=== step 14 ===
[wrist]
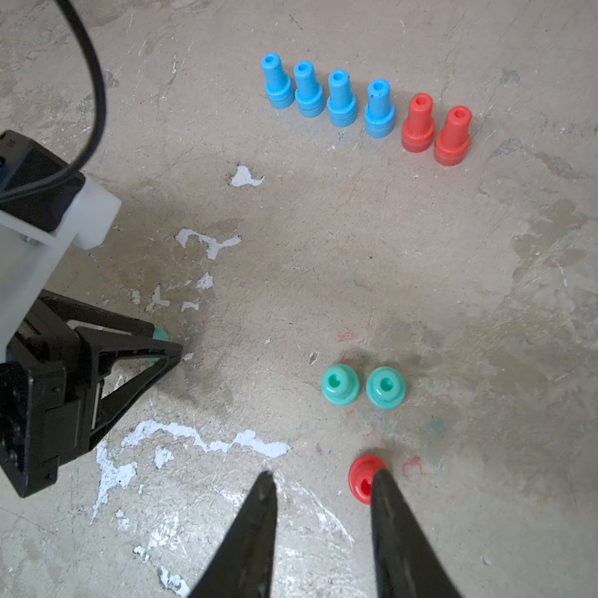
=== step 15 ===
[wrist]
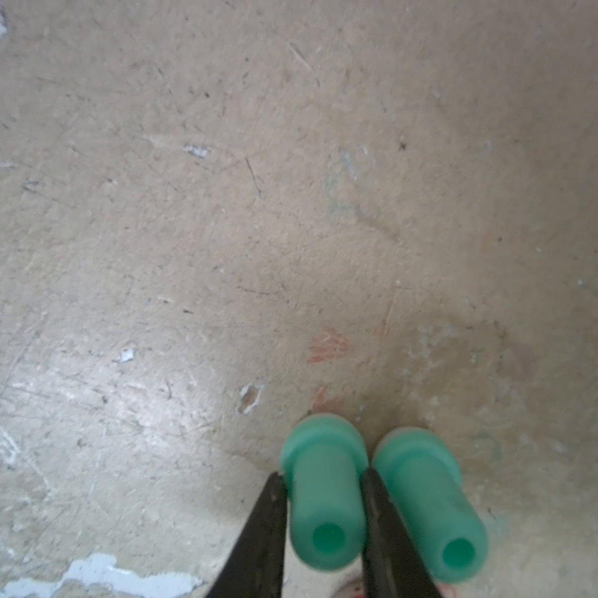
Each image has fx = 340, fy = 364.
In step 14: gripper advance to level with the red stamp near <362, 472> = 2.7 inches
